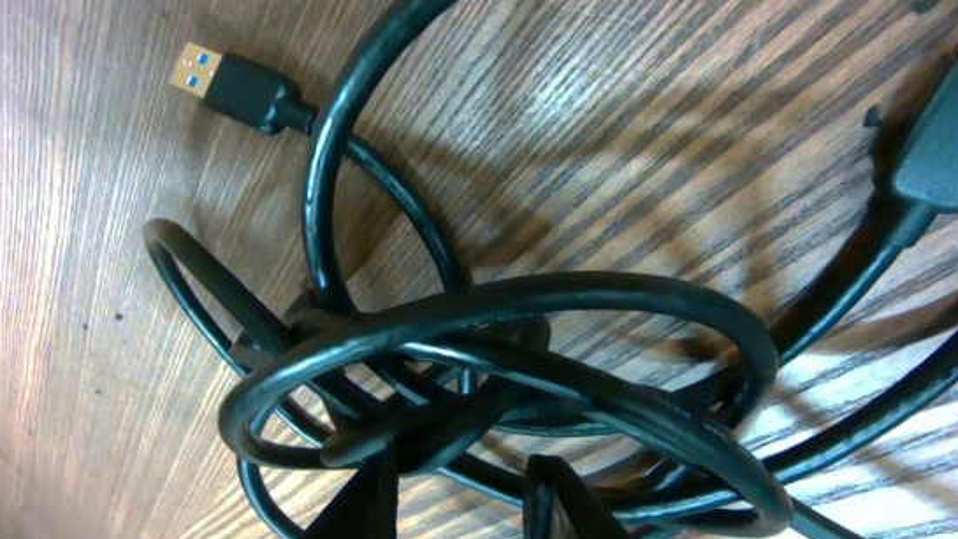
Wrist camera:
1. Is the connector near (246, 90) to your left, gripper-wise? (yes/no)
Yes.
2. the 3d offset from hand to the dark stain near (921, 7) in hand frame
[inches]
right: 2.6, up: 2.8, forward: 0.8
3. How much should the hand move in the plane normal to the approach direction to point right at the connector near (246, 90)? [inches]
left: 2.1, up: 2.1
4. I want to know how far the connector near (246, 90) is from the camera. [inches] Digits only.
5.4
